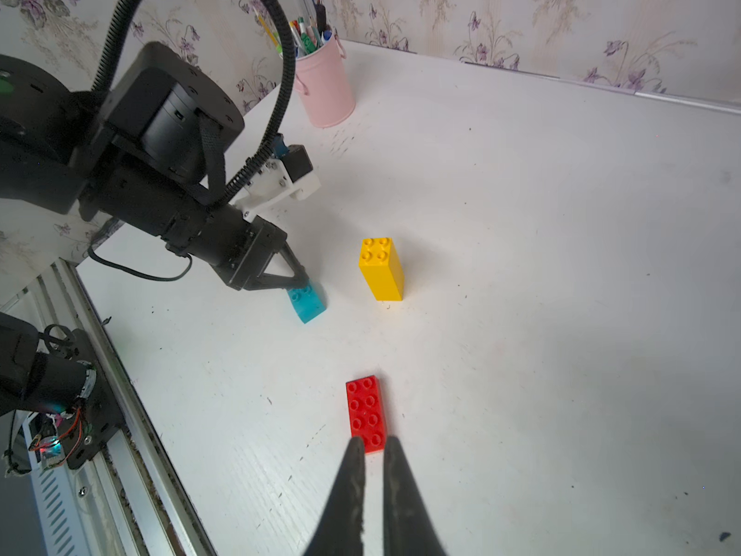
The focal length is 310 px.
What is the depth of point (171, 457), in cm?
35.0
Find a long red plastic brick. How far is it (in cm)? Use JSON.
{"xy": [362, 390], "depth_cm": 31.4}
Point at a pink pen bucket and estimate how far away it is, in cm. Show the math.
Position in the image: (323, 89)
Edges: (299, 97), (345, 74)
Size in the image = sqrt((345 - 299)**2 + (97 - 74)**2) = 51 px
Physical size ~ 8.5 cm
Depth = focal length * physical size / size in the image = 310 * 8.5 / 51 = 51.7 cm
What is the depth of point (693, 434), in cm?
24.8
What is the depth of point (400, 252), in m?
0.399
